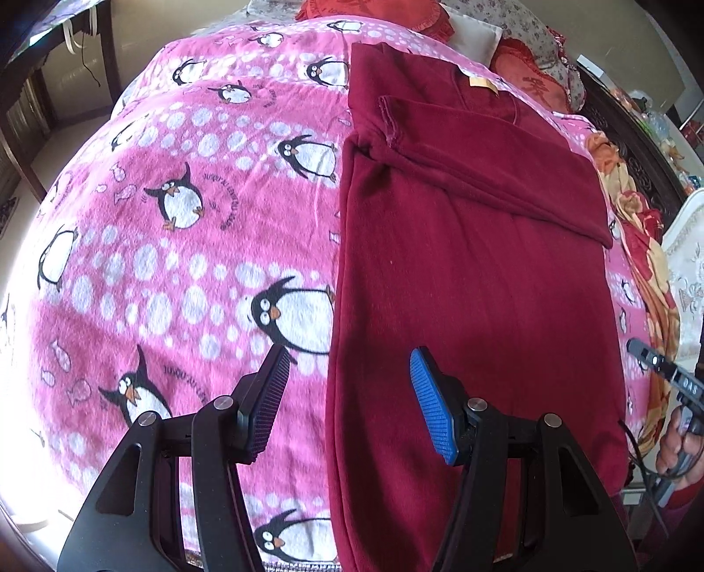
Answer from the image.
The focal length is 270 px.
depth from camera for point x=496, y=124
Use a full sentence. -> Measured from the camera, point x=496, y=124 is 22.8 centimetres away.
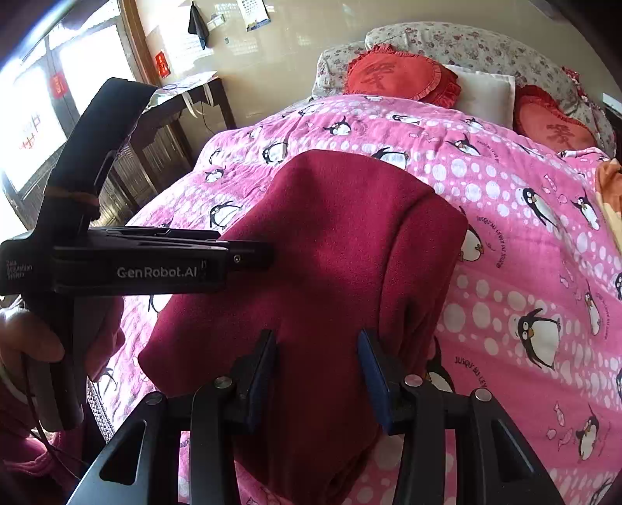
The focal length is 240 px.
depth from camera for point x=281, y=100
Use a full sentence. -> Measured from the camera, point x=281, y=100 is 125.0 centimetres away.
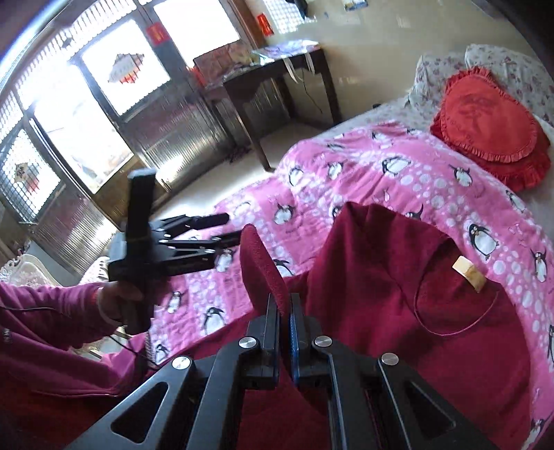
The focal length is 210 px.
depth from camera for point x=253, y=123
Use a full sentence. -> Measured from the camera, point x=253, y=123 is 211.1 centimetres away.
